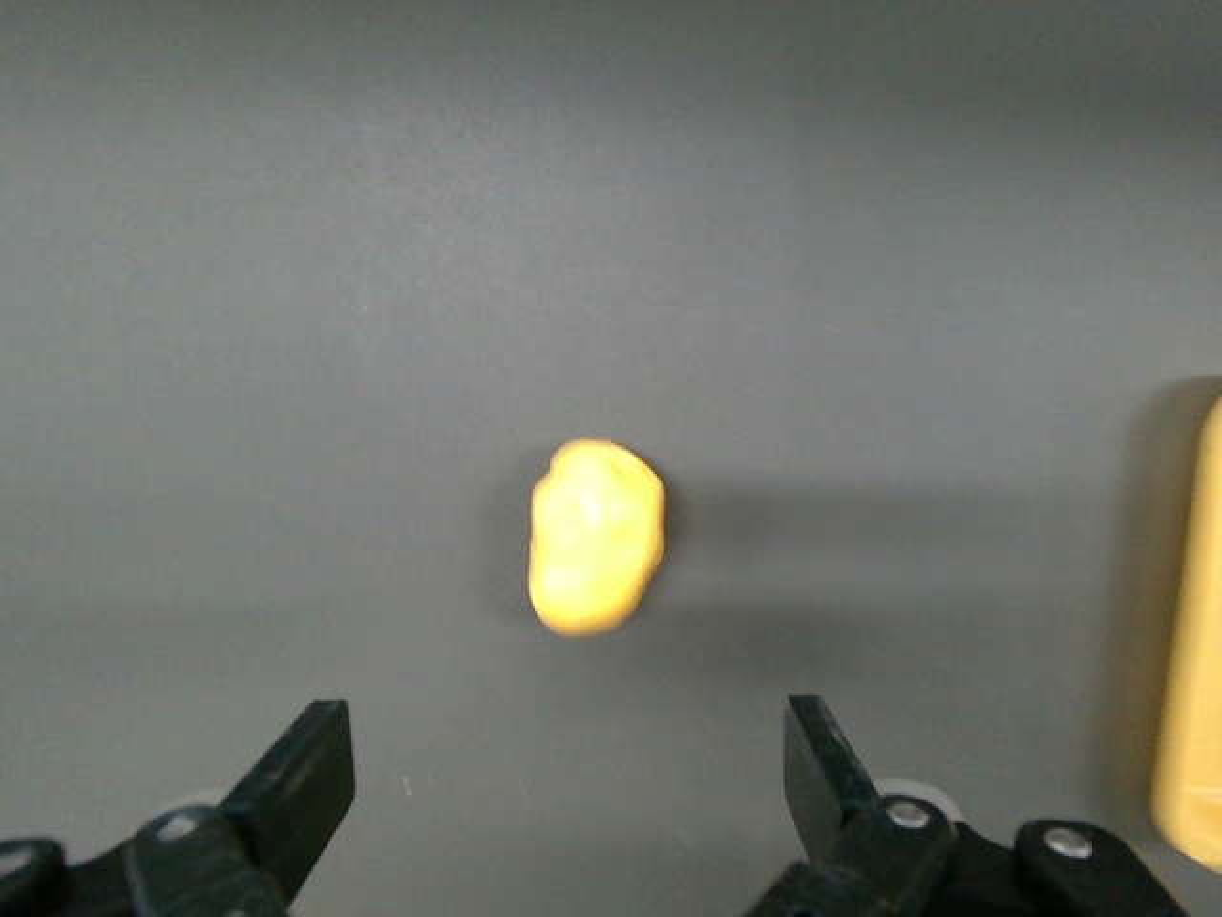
> What is the true length of the potato, not its size in pixels (cm)? Reply in plain English.
A ruler laid along the potato would read about 9.4 centimeters.
> The potato — how wide is it in reality (cm)? Reply in plain English.
Measured across, the potato comes to 6.4 centimeters.
